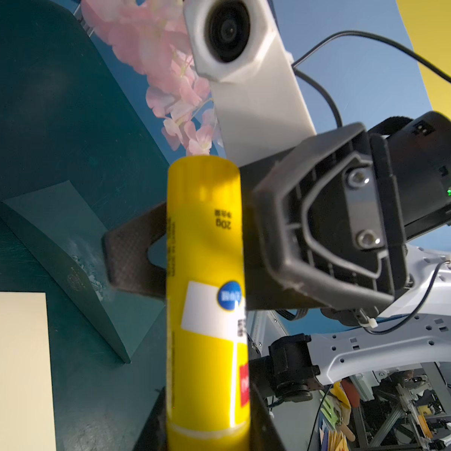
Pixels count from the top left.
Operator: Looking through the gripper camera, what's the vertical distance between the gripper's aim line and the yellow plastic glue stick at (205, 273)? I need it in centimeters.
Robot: 4.6 centimeters up.
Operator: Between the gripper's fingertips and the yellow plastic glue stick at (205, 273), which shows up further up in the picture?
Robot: The yellow plastic glue stick at (205, 273).
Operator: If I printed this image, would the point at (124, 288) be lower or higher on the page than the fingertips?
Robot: Higher.
